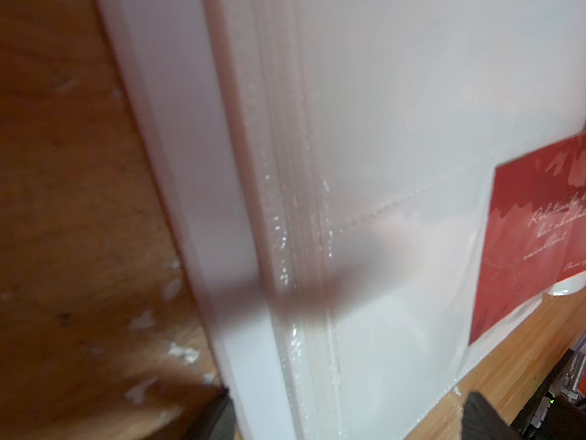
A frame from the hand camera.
Report the depth difference of pixel (548, 438) with respect to pixel (194, 322). Measure in meters. Roughly is fine.
=> 0.28 m
Report the depth difference of pixel (516, 399) with respect to pixel (270, 131). Measure in meters. Roughly is fine.
=> 0.24 m
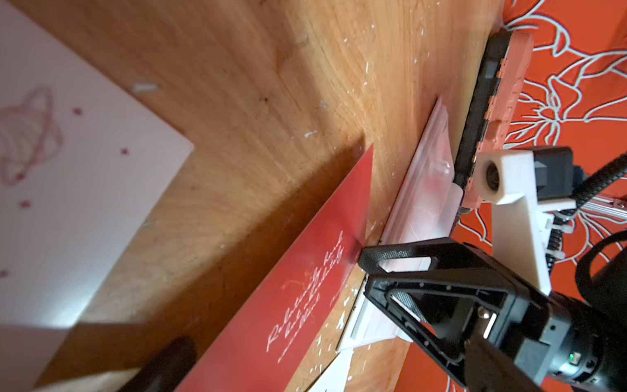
Report the depth difference of pixel (516, 184) with respect to pixel (261, 263). Measure in meters. Roughly is fine.
=> 0.05 m
Report the depth difference of pixel (597, 19) with respect to pixel (179, 108). Measure in meters. Roughly is fine.
=> 0.34 m
